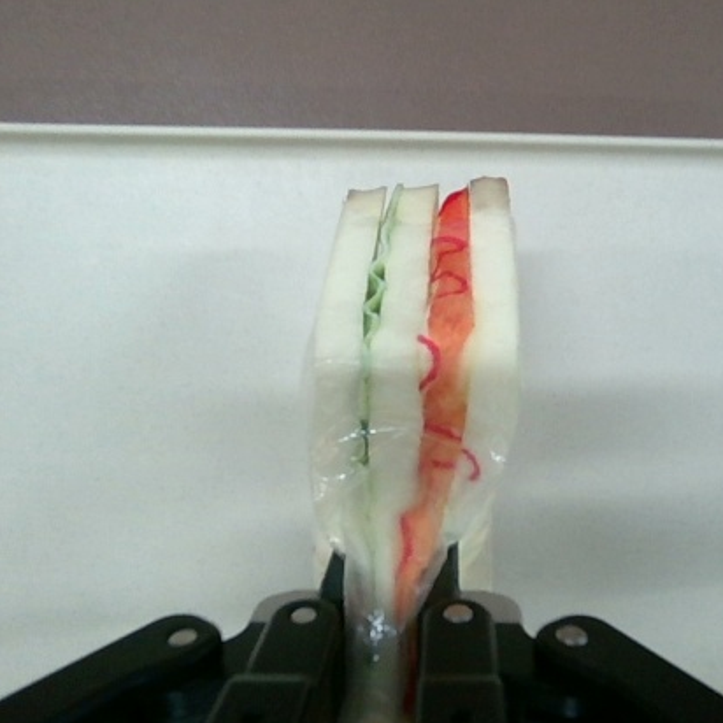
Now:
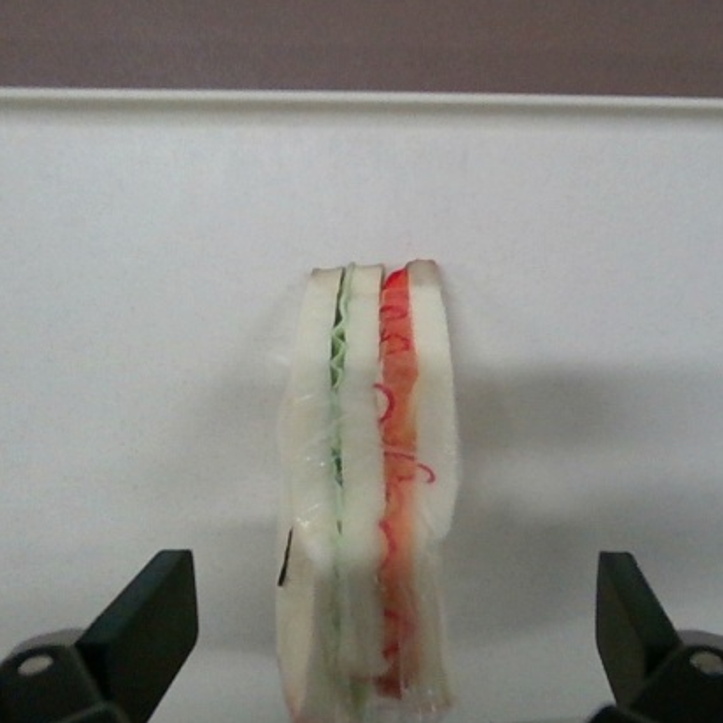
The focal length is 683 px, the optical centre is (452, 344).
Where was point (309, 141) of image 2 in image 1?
[327, 173]
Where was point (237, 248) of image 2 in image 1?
[260, 270]
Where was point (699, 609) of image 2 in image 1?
[679, 604]
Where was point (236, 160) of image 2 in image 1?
[260, 190]
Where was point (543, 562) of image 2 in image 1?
[536, 559]
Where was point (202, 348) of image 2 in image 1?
[226, 361]
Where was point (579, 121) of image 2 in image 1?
[571, 158]
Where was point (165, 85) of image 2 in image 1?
[197, 121]
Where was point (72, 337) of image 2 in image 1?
[107, 350]
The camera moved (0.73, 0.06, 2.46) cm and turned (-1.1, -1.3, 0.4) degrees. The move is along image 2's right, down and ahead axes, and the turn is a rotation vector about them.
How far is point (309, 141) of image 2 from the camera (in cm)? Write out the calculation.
Match in image 1: (327, 173)
Lens distortion: small
Corrected for the turn = (327, 173) rotated by (1.1, 1.3, -0.4) degrees = (341, 161)
Shift in x = 341 - 309 = 32 px
Pixels from centre = 341 - 452 = -111 px
Depth = (focal length * move right - pixels from centre * move ahead) / shift = (683 * 0.73 - (-111) * 2.46) / 32 = (498.59 - (-273.06)) / 32 = 771.65 / 32 = 24.1 cm
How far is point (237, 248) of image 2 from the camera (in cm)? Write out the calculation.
Match in image 1: (260, 270)
Lens distortion: small
Corrected for the turn = (260, 270) rotated by (1.1, 1.3, -0.4) degrees = (276, 258)
Shift in x = 276 - 237 = 39 px
Pixels from centre = 276 - 452 = -176 px
Depth = (focal length * move right - pixels from centre * move ahead) / shift = (683 * 0.73 - (-176) * 2.46) / 39 = (498.59 - (-432.96)) / 39 = 931.55 / 39 = 23.9 cm
